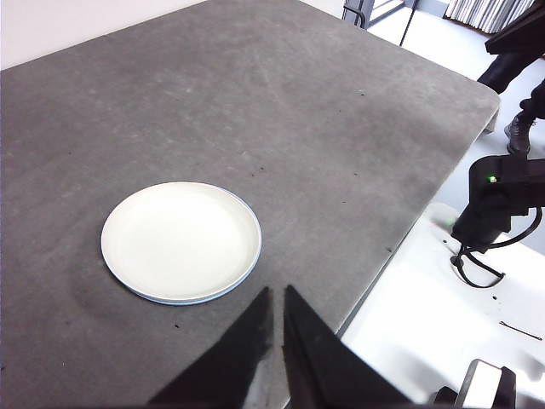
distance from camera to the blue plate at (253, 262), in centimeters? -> 52.6 cm
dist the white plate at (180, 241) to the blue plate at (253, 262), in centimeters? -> 10.8 cm
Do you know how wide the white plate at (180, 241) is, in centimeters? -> 21.4 cm
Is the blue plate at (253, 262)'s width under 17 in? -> yes
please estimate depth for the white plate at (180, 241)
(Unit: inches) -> 21.4 in
